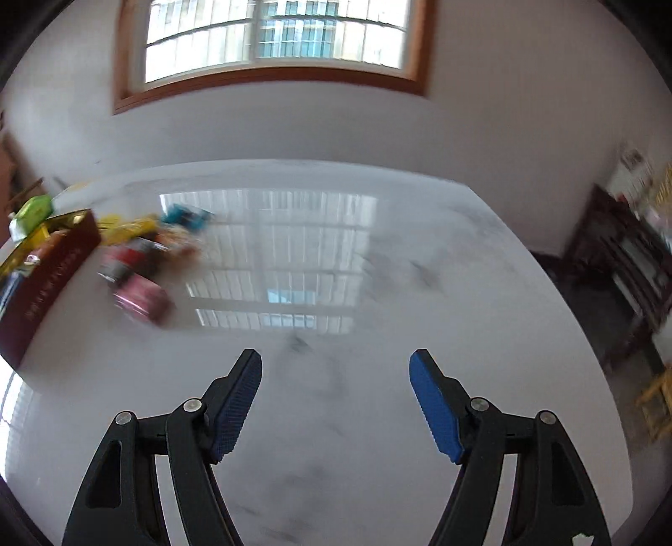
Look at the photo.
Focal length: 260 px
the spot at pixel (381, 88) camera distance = 83.3 cm.
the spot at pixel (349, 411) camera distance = 14.1 cm.
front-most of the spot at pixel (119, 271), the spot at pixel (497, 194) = The spot at pixel (119, 271).
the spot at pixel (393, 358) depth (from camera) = 17.2 cm.
